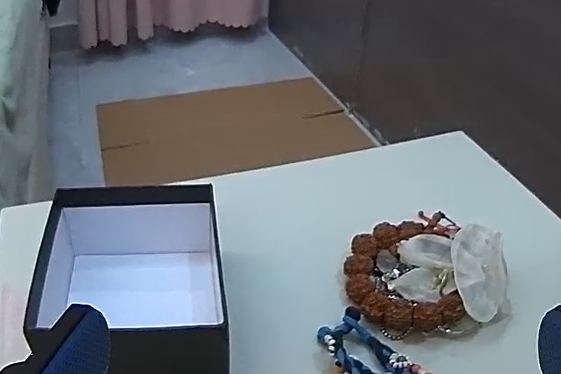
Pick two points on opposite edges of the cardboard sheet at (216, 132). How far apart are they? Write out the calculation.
Physical span ~ 67.6 cm
Endpoints: (101, 147), (349, 116)
Span in the image = sqrt((349 - 101)**2 + (147 - 116)**2) = 250 px
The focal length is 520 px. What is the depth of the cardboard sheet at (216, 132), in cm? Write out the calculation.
Depth = focal length * physical span / span in the image = 520 * 67.6 / 250 = 140.6 cm
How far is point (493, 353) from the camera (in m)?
0.30
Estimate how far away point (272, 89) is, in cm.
153.0
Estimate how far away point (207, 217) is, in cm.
33.2
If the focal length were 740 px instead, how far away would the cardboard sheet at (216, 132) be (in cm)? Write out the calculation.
Depth = focal length * physical span / span in the image = 740 * 67.6 / 250 = 200.1 cm
